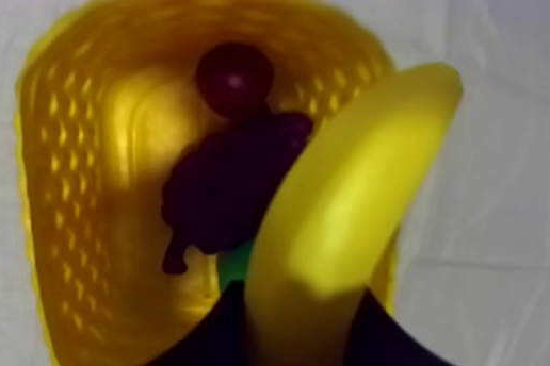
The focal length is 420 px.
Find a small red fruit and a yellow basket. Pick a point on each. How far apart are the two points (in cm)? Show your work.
Small red fruit: at (233, 76), depth ≈ 23.2 cm
Yellow basket: at (93, 160), depth ≈ 21.2 cm
Offset across the image ≈ 9.3 cm
Depth offset = 23.2 − 21.2 = 2.0 cm
Distance = √(offset across the image² + depth offset²) = √(9.3² + 2.0²) = 9.5 cm
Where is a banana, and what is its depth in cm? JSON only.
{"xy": [346, 213], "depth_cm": 8.9}
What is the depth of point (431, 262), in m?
0.344
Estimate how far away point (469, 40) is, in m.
0.325
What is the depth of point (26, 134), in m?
0.144
